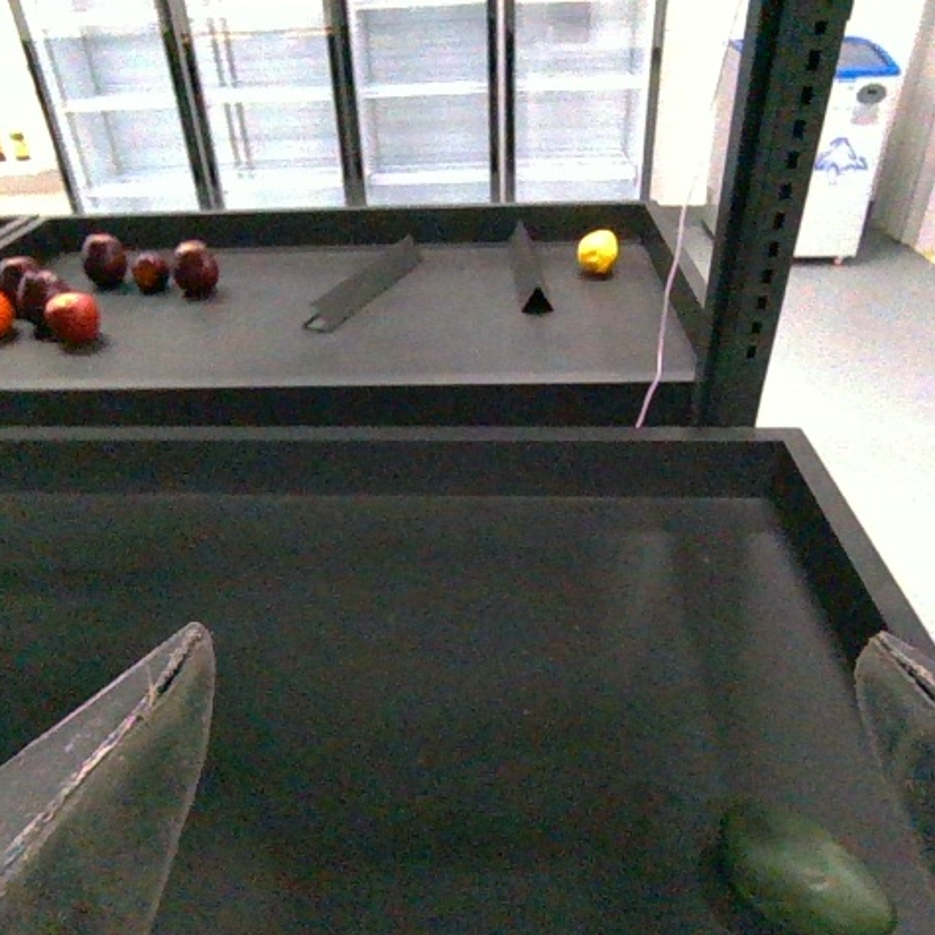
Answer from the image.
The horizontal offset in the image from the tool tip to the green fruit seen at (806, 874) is 17.6 cm right.
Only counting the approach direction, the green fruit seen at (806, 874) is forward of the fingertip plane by 18.7 cm.
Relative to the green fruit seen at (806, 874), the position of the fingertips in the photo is higher.
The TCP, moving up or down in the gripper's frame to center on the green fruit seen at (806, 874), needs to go 33.2 cm down.
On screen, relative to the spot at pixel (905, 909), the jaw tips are higher.
